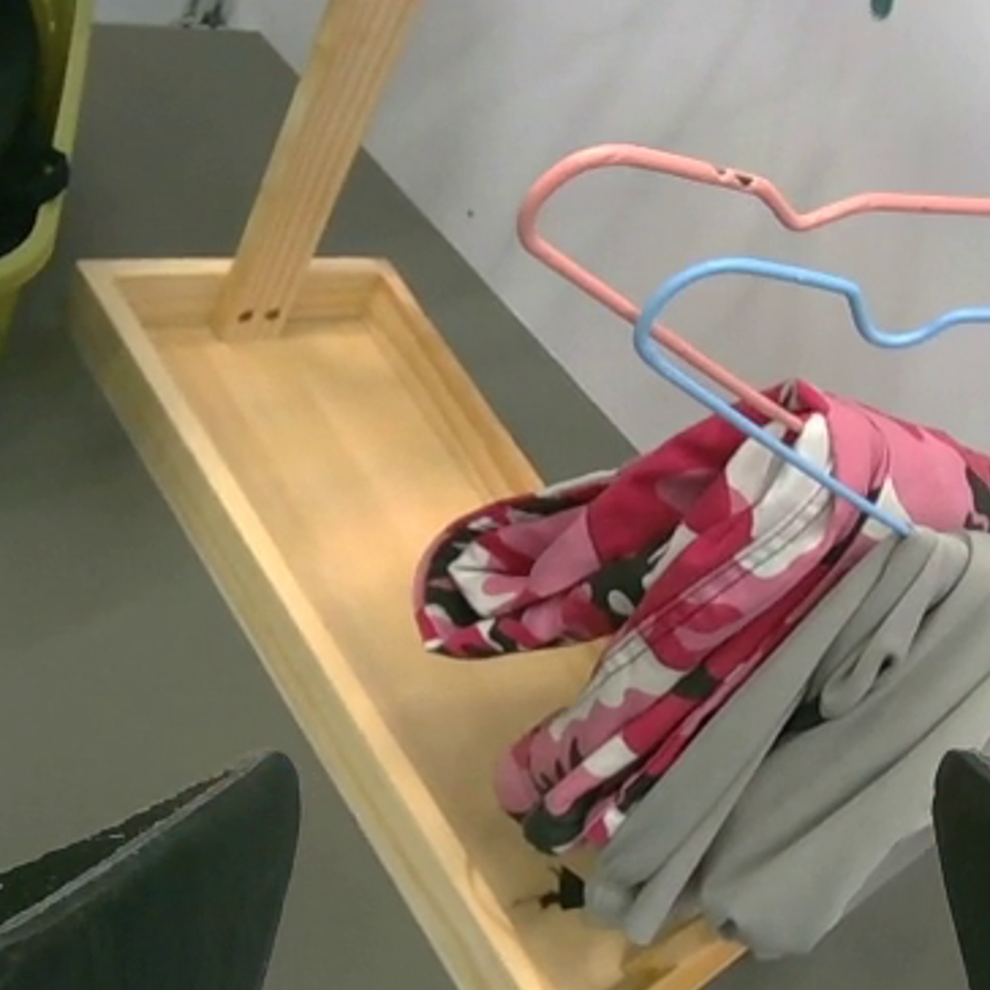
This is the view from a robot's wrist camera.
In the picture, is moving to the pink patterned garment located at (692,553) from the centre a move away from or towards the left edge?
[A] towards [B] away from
B
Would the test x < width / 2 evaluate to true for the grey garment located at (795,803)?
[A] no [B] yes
A
